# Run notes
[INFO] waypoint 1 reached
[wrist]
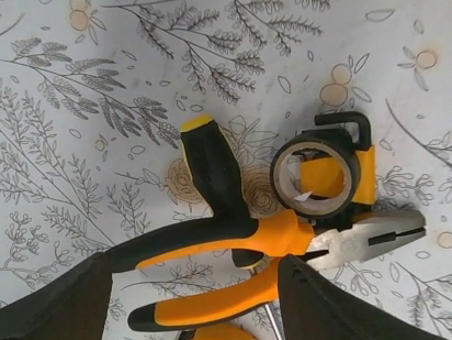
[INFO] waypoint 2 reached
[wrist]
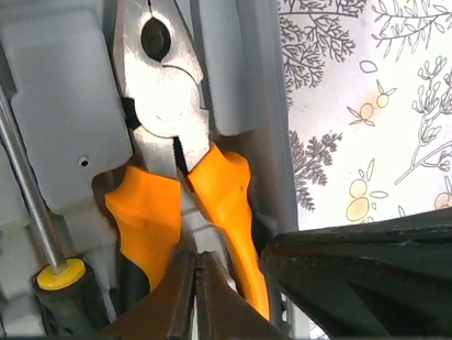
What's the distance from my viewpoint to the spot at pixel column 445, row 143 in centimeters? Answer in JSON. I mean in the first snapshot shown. {"value_cm": 20.8}
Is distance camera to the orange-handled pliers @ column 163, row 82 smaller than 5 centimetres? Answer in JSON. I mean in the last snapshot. {"value": false}
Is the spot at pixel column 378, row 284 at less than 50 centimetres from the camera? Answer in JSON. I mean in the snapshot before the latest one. {"value": true}
